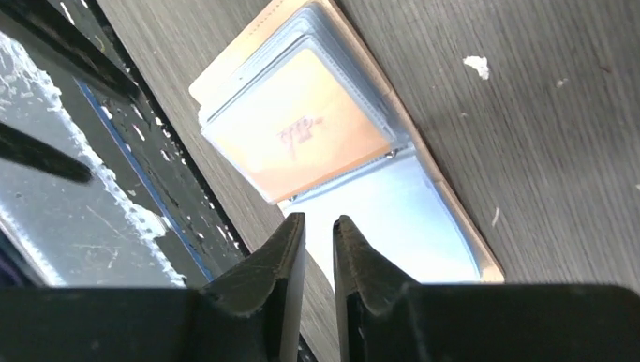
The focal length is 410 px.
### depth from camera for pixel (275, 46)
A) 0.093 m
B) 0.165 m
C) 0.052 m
B

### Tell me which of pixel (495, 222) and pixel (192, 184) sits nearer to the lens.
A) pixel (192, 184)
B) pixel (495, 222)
B

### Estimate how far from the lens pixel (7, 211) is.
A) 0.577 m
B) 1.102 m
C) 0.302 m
A

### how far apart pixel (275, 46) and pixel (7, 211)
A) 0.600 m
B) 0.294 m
A

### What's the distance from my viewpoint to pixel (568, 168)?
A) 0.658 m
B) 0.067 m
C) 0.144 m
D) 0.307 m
C

